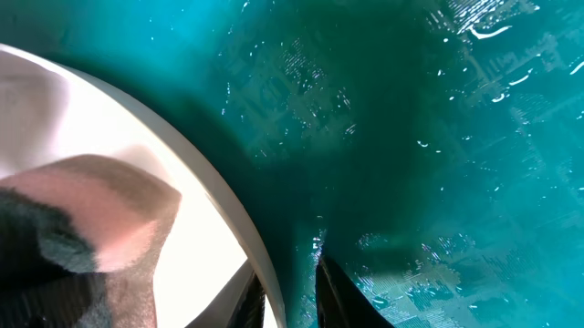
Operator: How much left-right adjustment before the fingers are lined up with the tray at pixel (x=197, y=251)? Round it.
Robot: 3 cm left
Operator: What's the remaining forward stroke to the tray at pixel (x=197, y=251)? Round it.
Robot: 1 cm
